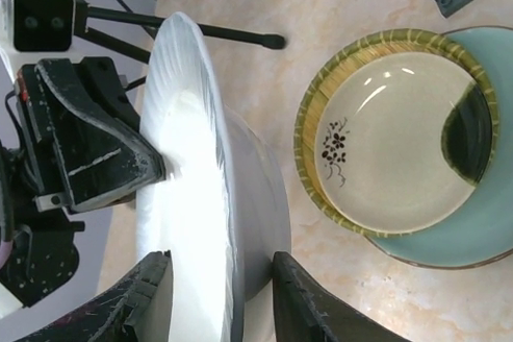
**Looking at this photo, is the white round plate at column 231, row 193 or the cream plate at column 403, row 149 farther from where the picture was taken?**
The cream plate is farther.

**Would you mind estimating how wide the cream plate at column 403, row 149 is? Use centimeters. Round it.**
Close to 15cm.

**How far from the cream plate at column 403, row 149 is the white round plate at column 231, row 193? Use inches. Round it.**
12in or so.

